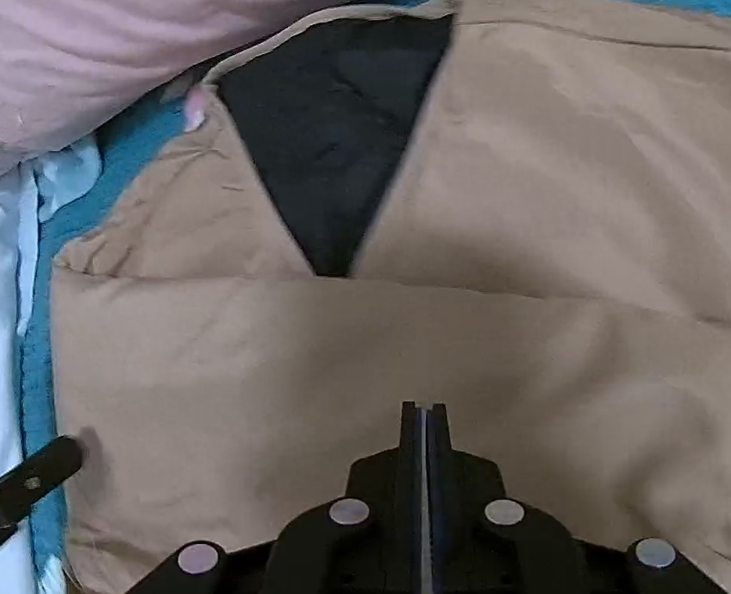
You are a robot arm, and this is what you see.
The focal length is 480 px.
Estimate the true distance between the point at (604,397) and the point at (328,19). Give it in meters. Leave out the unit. 0.21
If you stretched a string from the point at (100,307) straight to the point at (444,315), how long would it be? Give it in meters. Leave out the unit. 0.22
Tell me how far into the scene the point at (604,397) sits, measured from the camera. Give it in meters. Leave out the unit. 0.14
